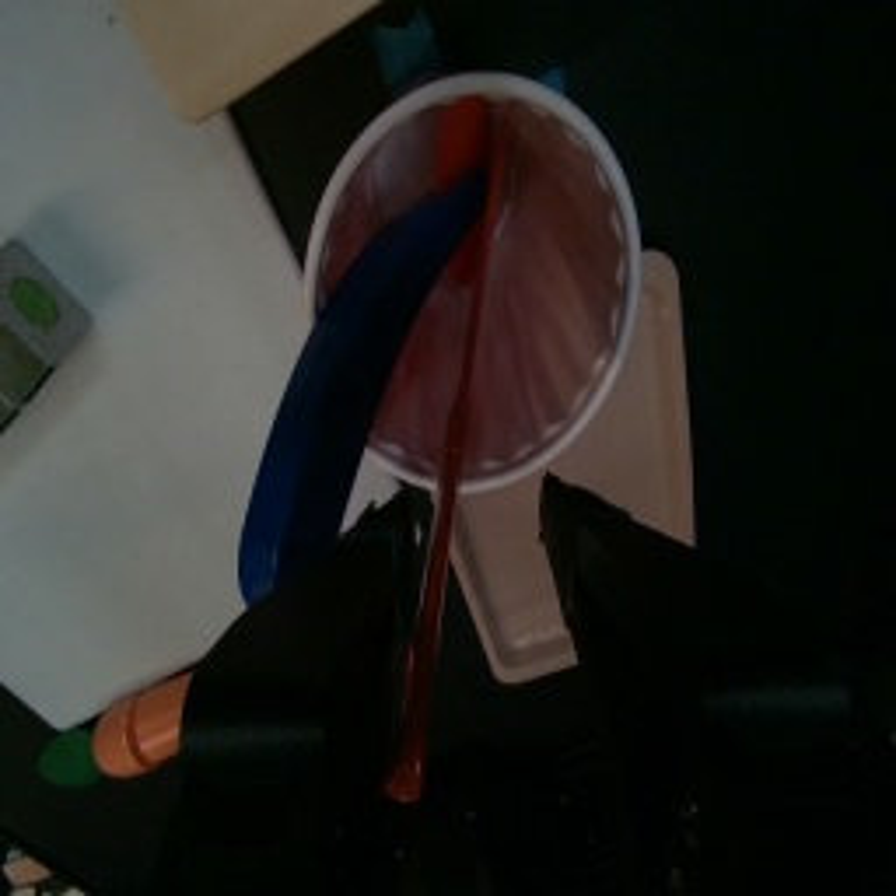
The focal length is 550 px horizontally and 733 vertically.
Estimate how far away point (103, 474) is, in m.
0.267
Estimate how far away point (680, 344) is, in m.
0.271
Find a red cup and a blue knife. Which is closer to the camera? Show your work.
Red cup: pixel (526, 299), depth ≈ 20.9 cm
Blue knife: pixel (344, 393), depth ≈ 13.9 cm
Comparison: 13.9 < 20.9
Closer: blue knife
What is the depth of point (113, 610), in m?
0.308
